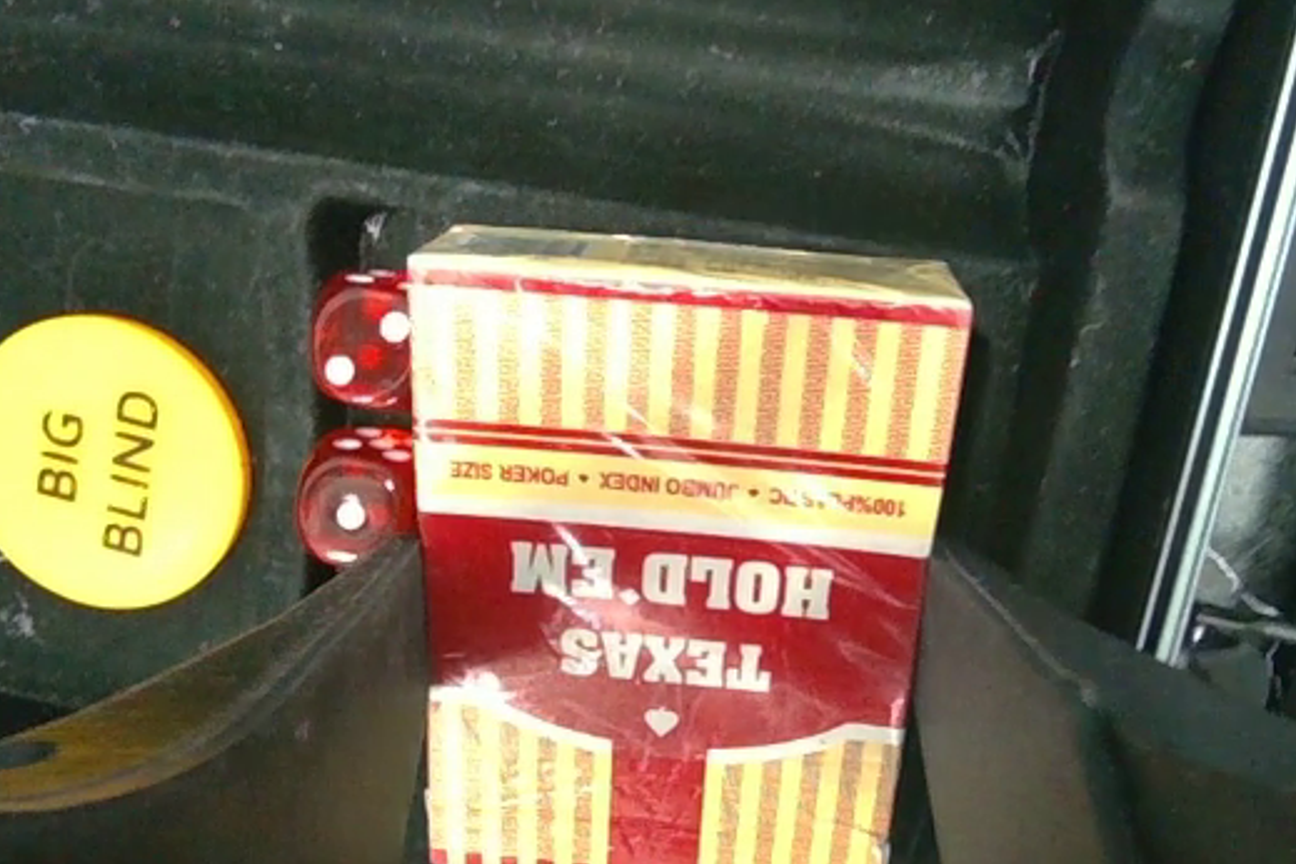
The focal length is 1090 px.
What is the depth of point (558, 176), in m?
0.148
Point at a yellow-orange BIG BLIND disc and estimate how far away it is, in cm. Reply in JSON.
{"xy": [98, 433], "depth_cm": 17.3}
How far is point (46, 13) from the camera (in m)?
0.161
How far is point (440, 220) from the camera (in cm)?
15.1
